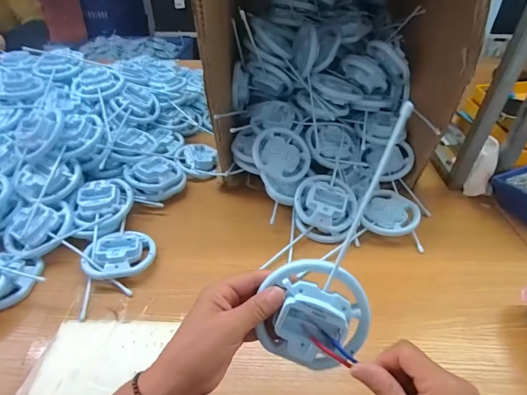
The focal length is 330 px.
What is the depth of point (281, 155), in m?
0.585
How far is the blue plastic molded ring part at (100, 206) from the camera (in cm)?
56.8
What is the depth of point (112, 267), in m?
0.495
